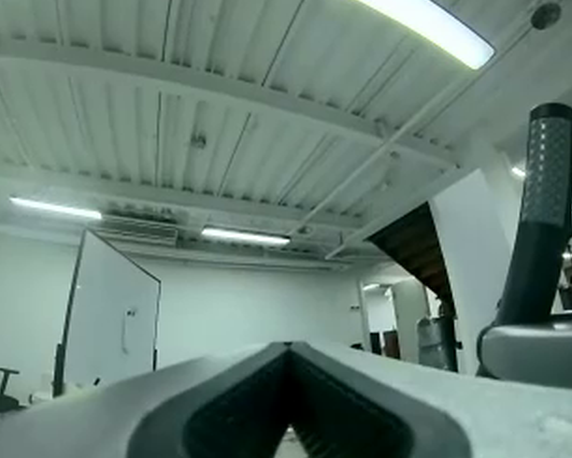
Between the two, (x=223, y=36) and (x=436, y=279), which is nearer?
(x=223, y=36)

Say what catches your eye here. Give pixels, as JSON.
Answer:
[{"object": "handle", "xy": [546, 210]}]

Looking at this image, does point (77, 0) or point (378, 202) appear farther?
point (378, 202)

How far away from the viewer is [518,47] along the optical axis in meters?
1.448

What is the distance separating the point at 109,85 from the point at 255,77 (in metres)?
1.092

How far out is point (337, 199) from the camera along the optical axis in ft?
11.488

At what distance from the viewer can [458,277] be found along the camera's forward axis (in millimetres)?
2703

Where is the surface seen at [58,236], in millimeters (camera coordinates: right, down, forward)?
(-3115, 160, 3272)

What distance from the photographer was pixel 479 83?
1802 millimetres

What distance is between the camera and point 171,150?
2.473 metres

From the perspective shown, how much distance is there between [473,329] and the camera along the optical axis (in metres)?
2.479

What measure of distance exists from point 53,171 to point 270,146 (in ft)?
7.967

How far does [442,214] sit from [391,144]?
126.4 centimetres

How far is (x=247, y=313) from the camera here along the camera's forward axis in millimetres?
4253

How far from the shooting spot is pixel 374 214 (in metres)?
3.728

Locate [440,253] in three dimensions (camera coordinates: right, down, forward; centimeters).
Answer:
(222.9, 38.0, 381.2)

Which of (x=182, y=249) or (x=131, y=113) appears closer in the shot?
(x=131, y=113)

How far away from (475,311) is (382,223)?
156.6cm
